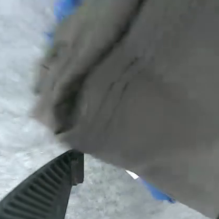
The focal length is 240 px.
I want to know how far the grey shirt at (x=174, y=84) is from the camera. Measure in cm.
11.6 centimeters
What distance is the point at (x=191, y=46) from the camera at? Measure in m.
0.106 meters
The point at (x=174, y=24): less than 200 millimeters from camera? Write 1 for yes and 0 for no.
1
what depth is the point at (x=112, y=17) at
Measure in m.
0.093 meters
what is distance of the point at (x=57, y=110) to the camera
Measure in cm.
11.8 centimeters
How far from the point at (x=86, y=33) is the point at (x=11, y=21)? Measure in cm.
8.6 centimeters
